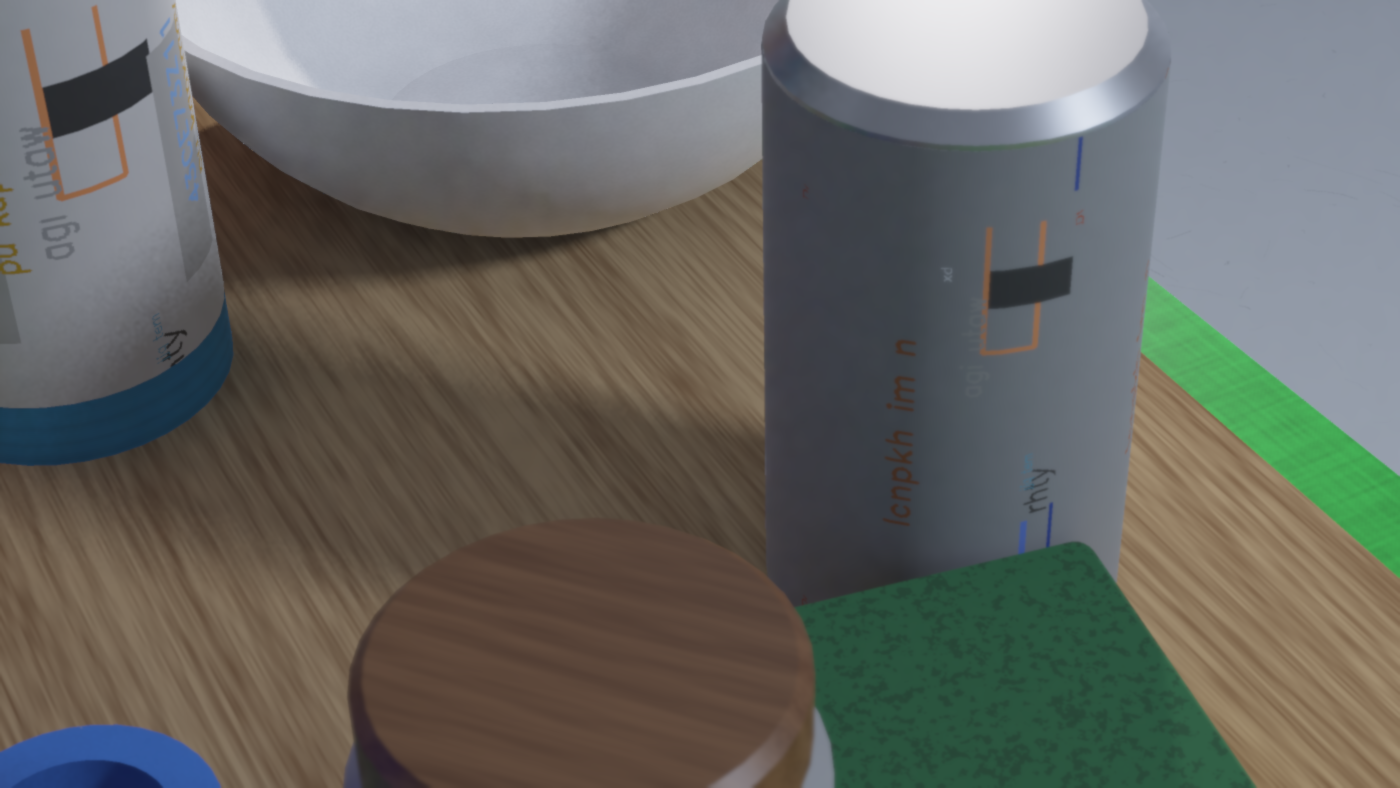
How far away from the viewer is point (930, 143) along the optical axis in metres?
0.381

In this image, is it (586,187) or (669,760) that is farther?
(586,187)

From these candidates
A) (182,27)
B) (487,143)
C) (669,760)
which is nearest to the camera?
(669,760)

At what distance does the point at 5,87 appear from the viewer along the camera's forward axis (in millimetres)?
460

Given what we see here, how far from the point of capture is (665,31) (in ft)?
2.088

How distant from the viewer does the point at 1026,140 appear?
38.1cm

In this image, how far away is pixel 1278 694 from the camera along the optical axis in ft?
1.484

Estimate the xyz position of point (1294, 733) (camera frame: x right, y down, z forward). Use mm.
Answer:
(105, 60, 444)

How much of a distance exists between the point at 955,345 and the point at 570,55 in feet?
0.832

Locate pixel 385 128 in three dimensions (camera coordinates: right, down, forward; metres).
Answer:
(-0.063, -0.053, 0.505)

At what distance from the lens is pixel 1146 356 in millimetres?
536

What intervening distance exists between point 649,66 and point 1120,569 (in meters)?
0.210

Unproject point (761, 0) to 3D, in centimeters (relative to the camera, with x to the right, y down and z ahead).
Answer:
(1.5, -9.8, 62.5)

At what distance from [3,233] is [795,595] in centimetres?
16.6

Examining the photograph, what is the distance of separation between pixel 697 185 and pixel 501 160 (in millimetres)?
52

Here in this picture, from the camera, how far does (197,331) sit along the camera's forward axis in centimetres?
51.8

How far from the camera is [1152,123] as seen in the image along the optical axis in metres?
0.397

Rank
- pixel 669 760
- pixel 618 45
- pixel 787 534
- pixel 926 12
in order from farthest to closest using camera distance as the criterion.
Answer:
pixel 618 45
pixel 787 534
pixel 926 12
pixel 669 760

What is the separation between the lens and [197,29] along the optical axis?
1.926 ft

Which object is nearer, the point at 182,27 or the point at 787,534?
the point at 787,534

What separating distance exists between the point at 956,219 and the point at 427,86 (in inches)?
10.32

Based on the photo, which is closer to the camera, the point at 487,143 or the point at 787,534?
the point at 787,534

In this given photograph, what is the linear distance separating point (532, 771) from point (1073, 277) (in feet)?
0.467
